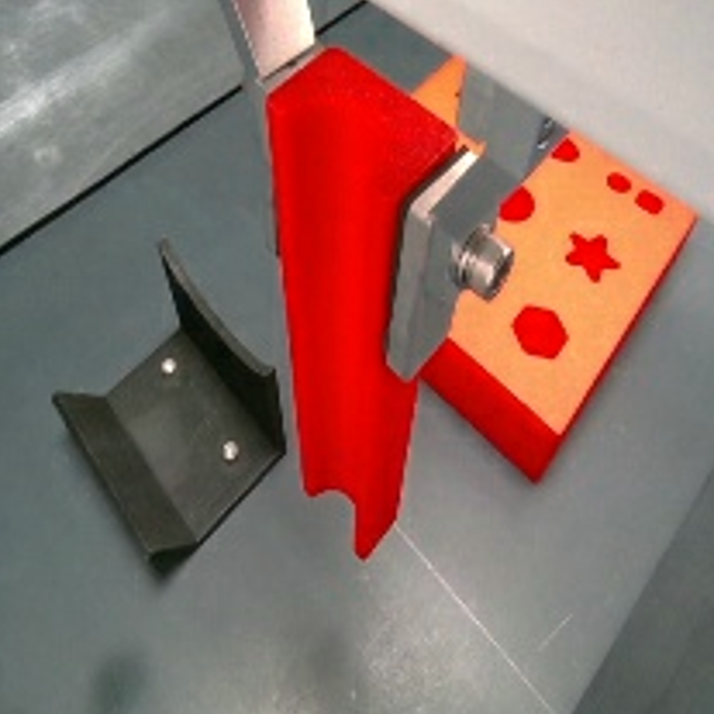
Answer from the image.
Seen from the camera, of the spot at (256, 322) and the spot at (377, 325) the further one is the spot at (256, 322).
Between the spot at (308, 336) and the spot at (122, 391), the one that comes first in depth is the spot at (308, 336).
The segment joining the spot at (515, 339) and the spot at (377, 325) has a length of 9 inches.
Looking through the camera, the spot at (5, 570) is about 13 inches away.
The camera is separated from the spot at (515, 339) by 14 inches.
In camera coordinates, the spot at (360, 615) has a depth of 13 inches.
